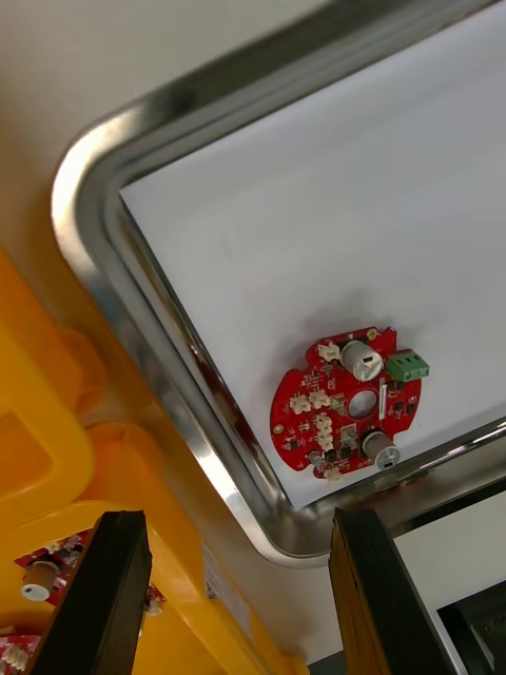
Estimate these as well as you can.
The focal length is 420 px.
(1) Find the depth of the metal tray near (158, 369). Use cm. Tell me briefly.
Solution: 18.3 centimeters or so.
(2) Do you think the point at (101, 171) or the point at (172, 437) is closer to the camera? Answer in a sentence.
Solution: That's the point at (101, 171).
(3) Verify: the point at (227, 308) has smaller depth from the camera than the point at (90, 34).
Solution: No
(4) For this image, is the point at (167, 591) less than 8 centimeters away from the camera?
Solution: No
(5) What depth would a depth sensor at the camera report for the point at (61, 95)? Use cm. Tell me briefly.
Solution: Roughly 16.7 centimeters from the viewpoint.
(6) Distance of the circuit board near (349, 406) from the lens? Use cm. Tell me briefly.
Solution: Estimated at 22.7 centimeters.
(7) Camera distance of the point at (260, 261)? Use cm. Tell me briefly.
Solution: Depth: 19.9 centimeters.
